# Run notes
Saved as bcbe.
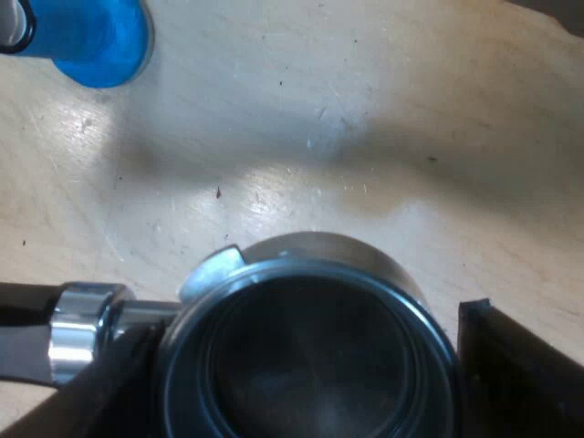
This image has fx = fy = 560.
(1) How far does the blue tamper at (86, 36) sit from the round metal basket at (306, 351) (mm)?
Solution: 173 mm.
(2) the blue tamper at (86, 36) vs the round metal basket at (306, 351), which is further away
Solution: The blue tamper.
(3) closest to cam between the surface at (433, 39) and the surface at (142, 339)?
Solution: The surface at (142, 339).
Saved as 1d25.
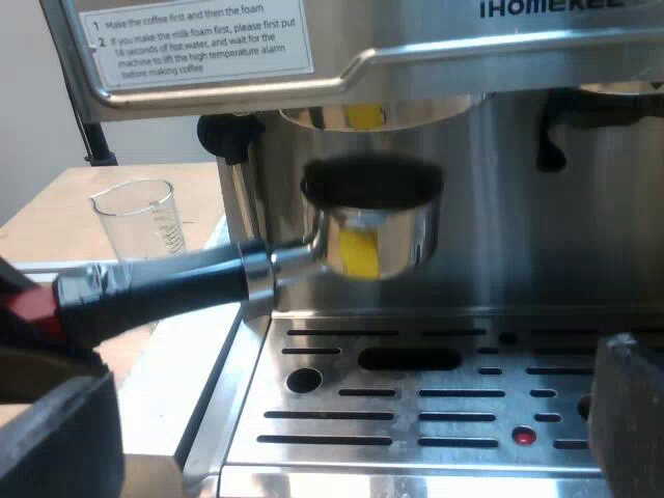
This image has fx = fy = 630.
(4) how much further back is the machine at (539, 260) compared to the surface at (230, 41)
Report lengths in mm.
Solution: 155 mm.
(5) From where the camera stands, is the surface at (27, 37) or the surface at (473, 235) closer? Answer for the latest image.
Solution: The surface at (473, 235).
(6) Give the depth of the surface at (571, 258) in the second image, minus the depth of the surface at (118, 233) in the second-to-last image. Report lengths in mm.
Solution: 56 mm.
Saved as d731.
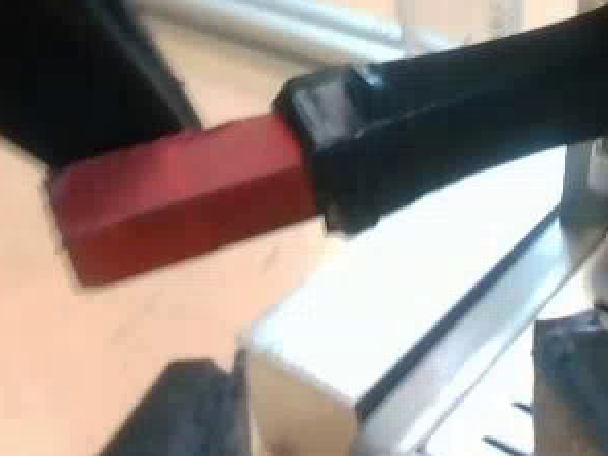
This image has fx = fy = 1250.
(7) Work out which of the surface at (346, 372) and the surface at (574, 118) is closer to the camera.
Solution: The surface at (574, 118).
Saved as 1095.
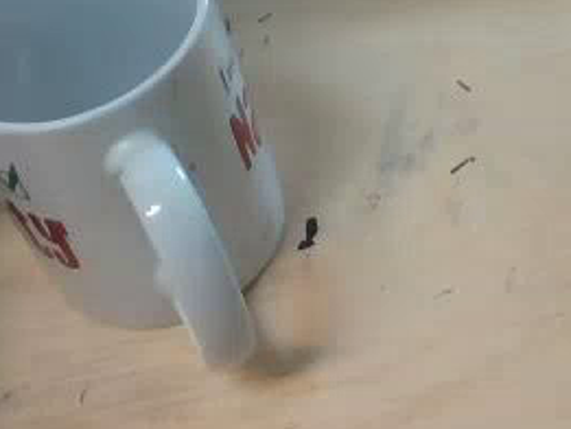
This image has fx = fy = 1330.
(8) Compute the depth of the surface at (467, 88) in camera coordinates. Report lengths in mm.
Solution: 456 mm.
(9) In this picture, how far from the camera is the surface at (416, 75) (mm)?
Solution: 466 mm.
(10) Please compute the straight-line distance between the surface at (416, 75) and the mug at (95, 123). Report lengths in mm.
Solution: 152 mm.
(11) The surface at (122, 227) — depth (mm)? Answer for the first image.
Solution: 289 mm.
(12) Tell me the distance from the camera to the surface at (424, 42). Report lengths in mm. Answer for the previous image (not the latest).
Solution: 477 mm.
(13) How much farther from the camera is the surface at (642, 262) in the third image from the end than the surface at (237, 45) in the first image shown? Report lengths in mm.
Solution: 90 mm.
